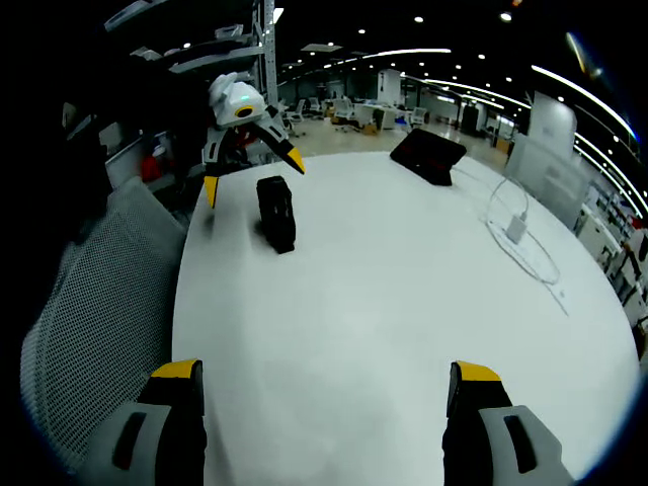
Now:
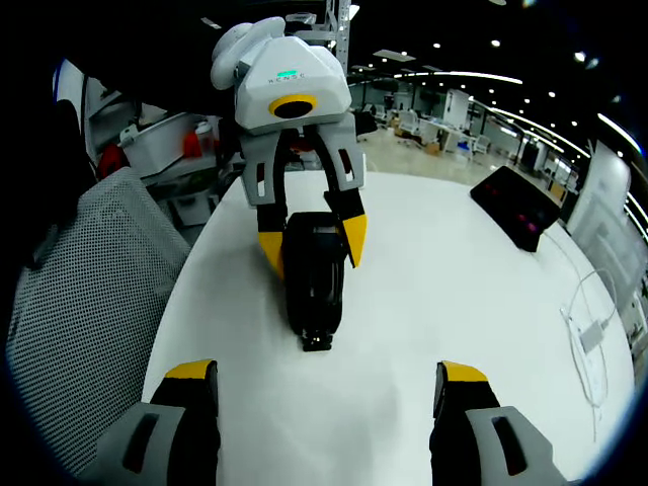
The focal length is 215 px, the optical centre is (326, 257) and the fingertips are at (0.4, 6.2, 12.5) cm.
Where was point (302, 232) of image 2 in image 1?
[265, 186]
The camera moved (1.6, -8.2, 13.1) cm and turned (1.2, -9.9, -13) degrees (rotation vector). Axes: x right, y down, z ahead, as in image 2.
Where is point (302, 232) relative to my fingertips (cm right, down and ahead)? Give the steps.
Same point in image 1: (265, 186)
Lens distortion: too large to triangulate
Estimated depth ~ 14.9 cm
Right of the camera = (x - centre x) * depth / focal length = (302 - 326) * 14.9 / 215 = -1.7 cm
Down from the camera = (y - centre y) * depth / focal length = (232 - 257) * 14.9 / 215 = -1.7 cm
From the fingertips = (right, down, depth) - fingertips = (-1.7, -1.7, 14.9) - (0.4, 6.2, 12.5) = (-2.1, -7.9, 2.4) cm
Would the fingertips close on that exact spot? no
